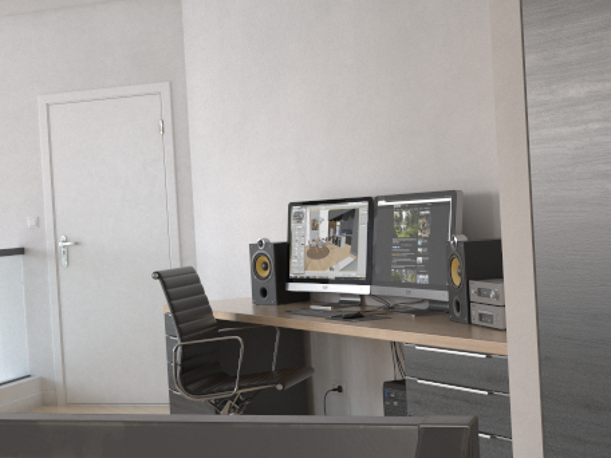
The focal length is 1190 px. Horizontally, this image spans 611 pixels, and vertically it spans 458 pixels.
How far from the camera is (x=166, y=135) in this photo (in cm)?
774

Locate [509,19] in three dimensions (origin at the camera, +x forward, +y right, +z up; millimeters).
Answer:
(3979, 657, 681)

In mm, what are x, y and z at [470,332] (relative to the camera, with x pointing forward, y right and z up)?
(4466, 602, -382)

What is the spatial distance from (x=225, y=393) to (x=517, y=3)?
2318 millimetres

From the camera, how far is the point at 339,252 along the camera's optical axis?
5.86m

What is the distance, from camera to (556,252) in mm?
3851

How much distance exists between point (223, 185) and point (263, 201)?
53cm

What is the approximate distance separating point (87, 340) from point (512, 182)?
15.0ft

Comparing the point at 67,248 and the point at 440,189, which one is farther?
the point at 67,248

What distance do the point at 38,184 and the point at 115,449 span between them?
271 inches

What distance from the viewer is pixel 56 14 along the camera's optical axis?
794cm

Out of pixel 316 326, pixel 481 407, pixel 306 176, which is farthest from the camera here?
pixel 306 176

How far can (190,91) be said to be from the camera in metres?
7.64

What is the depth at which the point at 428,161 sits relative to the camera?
214 inches

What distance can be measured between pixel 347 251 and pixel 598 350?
222cm

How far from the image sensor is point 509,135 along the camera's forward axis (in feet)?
13.1

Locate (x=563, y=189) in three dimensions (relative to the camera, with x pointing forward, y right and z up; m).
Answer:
(3.81, 0.79, 0.12)

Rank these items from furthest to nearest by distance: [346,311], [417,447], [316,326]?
1. [346,311]
2. [316,326]
3. [417,447]

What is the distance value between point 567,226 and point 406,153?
1847mm

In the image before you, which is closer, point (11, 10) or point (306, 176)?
point (306, 176)

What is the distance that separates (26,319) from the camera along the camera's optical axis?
806 cm

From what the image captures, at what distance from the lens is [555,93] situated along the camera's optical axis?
3817 mm
